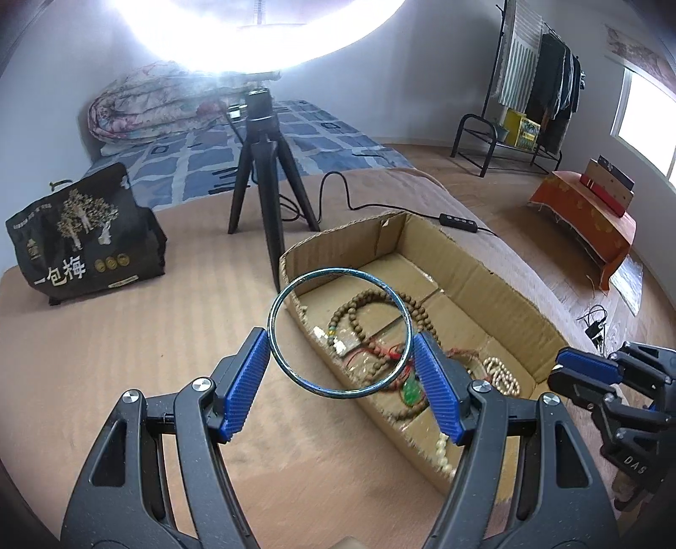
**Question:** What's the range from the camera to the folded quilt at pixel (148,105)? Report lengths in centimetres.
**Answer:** 58.7 cm from the camera.

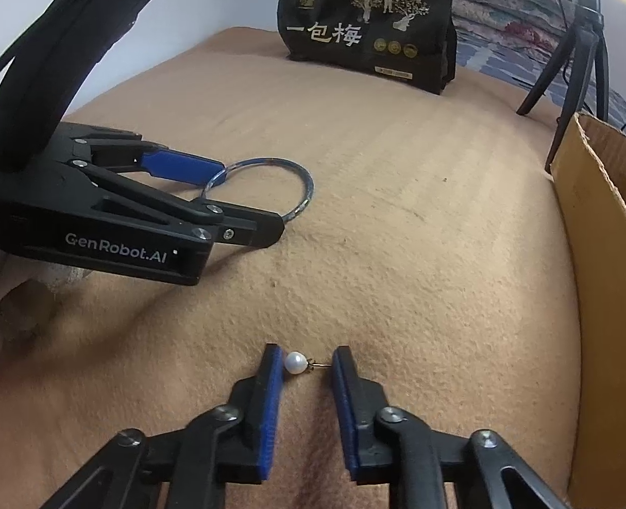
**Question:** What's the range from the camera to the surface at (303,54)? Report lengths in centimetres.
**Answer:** 37.4 cm from the camera.

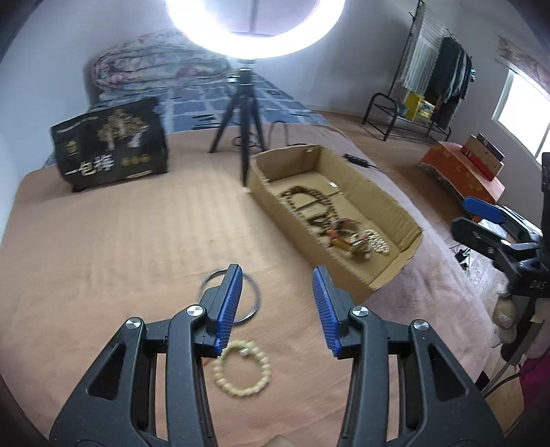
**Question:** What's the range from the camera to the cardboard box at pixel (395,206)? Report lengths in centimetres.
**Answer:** 30.9 cm from the camera.

